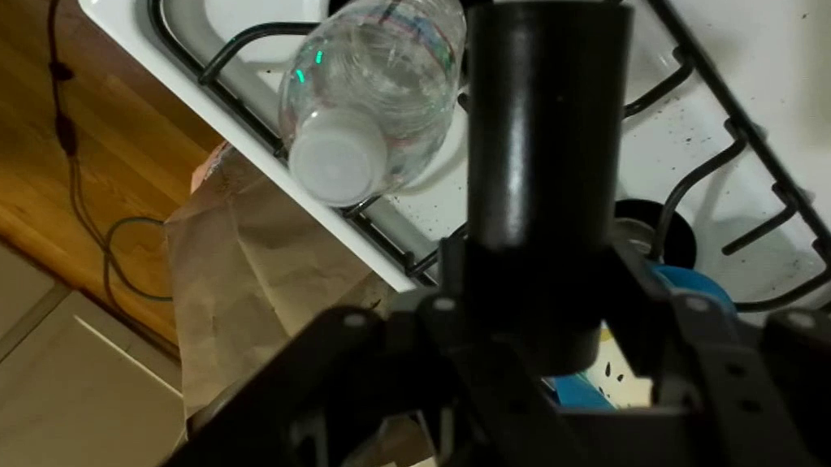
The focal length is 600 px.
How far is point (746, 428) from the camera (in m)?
0.08
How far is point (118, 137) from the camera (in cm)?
148.8
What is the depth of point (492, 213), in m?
0.15
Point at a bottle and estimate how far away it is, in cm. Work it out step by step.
Pixel: (370, 83)
Endpoints: (322, 22), (433, 154)
Span in the image = √((433 - 322)² + (154 - 22)²) = 172 px
True span ≈ 5.9 cm
Depth = focal length × true span / span in the image = 600 × 5.9 / 172 = 20.6 cm
